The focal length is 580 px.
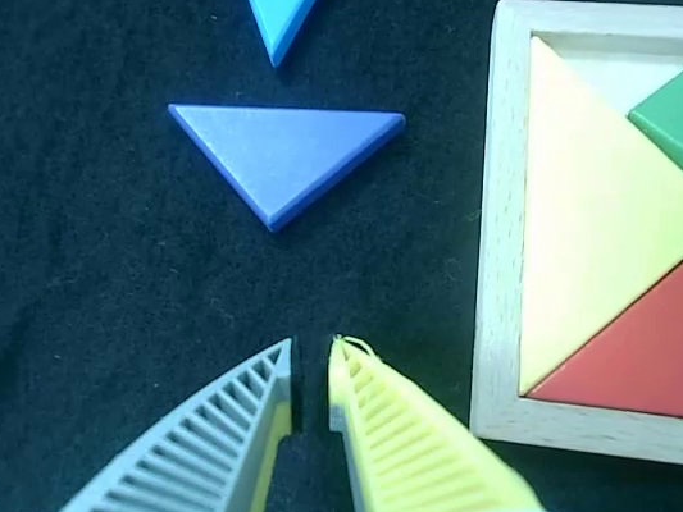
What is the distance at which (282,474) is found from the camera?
14.2cm

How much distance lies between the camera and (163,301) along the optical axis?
155 mm

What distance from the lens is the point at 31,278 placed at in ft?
0.521

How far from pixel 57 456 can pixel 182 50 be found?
0.389 feet

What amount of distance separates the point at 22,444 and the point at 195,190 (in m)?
0.080

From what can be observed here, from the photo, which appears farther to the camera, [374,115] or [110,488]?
[374,115]

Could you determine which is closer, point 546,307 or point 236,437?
point 236,437

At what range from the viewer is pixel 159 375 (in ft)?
0.491

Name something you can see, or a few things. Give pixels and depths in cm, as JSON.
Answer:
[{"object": "light blue triangle", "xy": [285, 1], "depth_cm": 17.0}, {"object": "dark blue triangle", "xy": [282, 154], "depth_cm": 15.4}, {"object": "tray", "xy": [493, 222], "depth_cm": 15.2}]

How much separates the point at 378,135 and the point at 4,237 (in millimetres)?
108

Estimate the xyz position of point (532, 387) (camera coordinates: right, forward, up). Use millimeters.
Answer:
(46, 140, -31)

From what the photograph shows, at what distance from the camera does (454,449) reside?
0.313 ft

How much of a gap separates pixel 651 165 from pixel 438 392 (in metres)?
0.079

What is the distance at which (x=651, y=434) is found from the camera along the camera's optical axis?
13.6 centimetres

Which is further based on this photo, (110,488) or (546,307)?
(546,307)

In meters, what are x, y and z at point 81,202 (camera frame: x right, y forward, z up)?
(-0.074, 0.164, 0.015)

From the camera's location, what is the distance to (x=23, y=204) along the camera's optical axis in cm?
16.5

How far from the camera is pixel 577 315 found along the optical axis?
0.144 m
